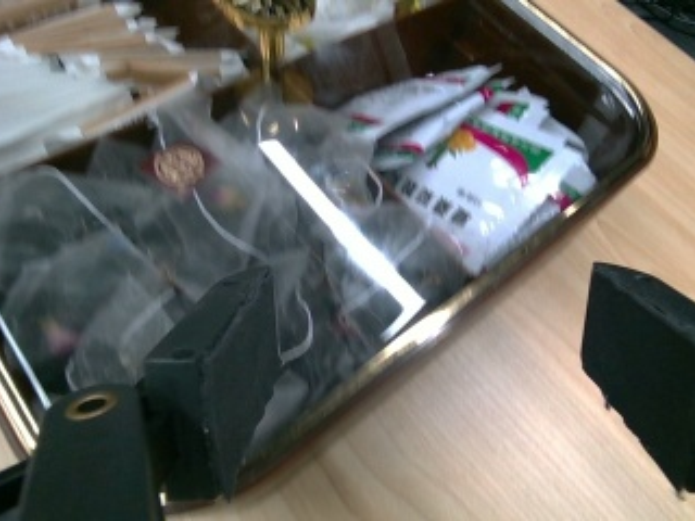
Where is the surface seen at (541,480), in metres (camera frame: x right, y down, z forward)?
(0.077, 0.087, 0.179)

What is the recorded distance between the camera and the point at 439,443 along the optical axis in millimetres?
182

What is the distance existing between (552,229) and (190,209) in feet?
0.406

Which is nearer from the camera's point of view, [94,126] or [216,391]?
[216,391]

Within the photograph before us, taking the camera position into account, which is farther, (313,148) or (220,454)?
(313,148)

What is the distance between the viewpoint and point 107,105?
0.176 metres

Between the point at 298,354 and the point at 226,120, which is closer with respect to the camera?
the point at 298,354

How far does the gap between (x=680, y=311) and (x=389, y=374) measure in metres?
0.078

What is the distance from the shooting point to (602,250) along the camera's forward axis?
23.4 centimetres

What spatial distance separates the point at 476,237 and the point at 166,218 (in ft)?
0.355

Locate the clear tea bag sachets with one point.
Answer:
[129,270]

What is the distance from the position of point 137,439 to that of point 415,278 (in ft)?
0.368

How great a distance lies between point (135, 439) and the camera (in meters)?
0.057

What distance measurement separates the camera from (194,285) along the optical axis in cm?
14.5

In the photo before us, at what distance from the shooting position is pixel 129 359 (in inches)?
5.45

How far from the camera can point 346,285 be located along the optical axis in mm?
156

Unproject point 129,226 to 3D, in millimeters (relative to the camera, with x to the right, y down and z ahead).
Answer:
(-69, -11, 157)

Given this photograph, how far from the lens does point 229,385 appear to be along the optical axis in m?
0.074
